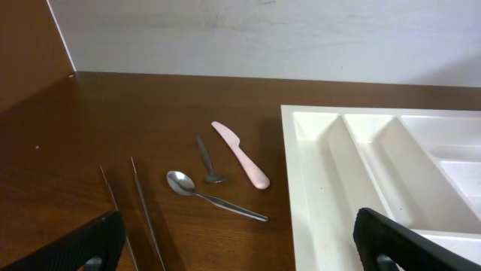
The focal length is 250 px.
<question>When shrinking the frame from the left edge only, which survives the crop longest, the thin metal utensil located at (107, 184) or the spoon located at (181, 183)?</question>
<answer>the spoon</answer>
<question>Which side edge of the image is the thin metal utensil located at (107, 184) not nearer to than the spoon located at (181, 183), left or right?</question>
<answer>right</answer>
